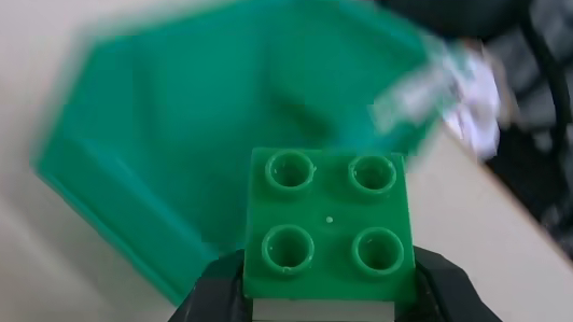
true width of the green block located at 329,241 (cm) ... 3.2
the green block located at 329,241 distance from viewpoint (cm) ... 8.3
